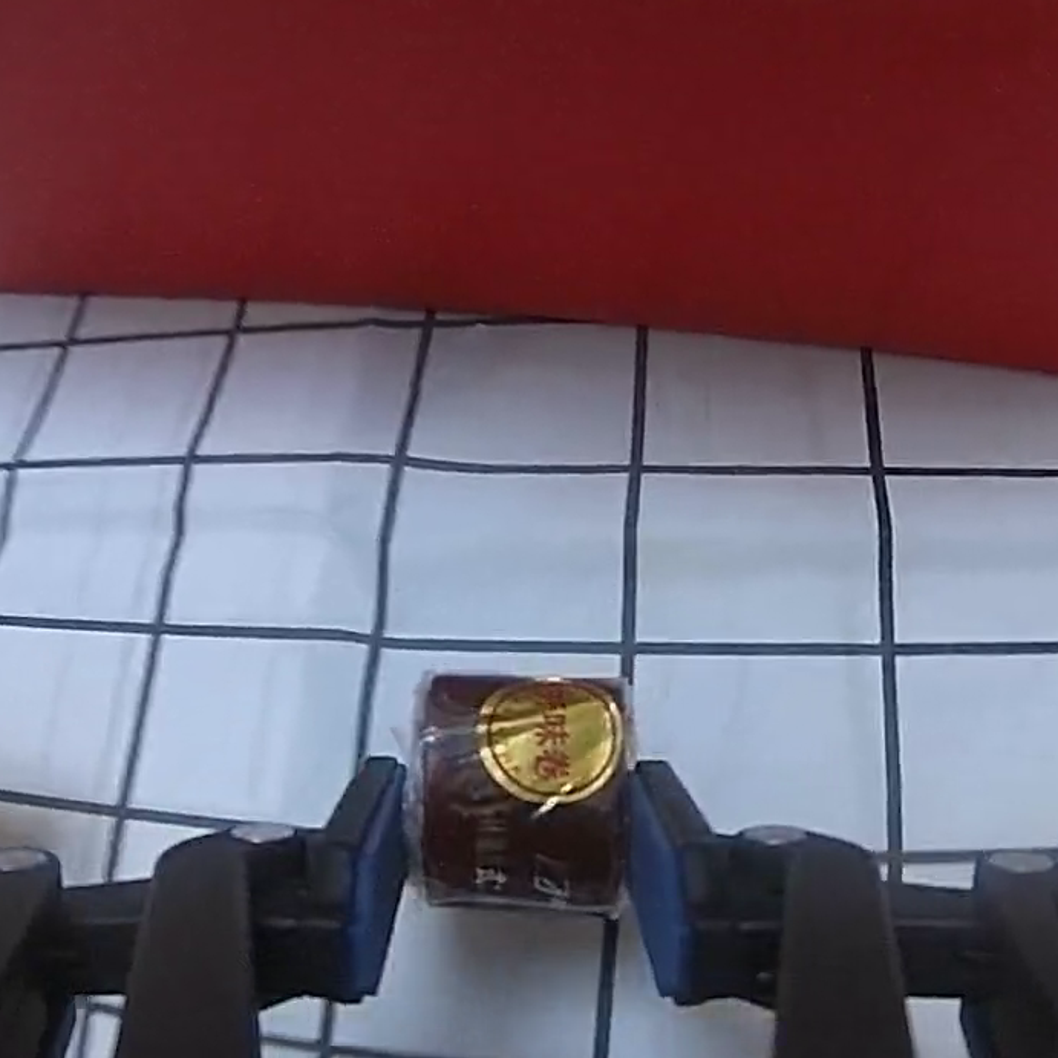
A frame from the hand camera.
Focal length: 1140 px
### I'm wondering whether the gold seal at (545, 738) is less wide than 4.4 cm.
yes

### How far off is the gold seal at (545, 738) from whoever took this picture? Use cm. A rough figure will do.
14 cm

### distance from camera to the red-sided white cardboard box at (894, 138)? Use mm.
174 mm

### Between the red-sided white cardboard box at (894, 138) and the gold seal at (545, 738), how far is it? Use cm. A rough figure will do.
11 cm

